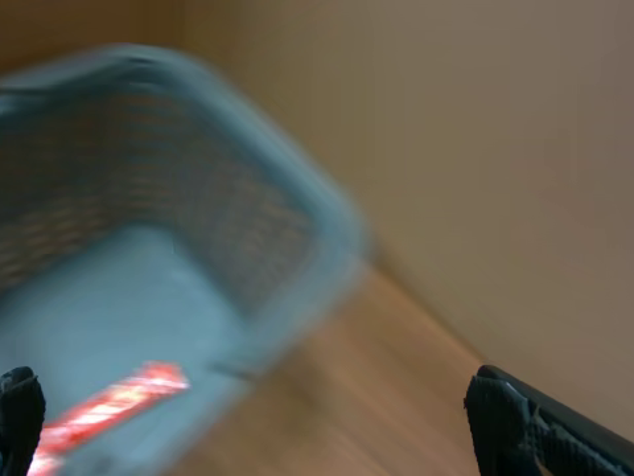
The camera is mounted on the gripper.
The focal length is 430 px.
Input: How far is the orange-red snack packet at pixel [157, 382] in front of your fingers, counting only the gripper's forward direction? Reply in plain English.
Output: I'd say 0.304 meters.
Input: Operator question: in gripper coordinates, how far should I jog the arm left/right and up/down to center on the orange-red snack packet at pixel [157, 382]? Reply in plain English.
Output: It's 0.117 meters left and 0.299 meters down.
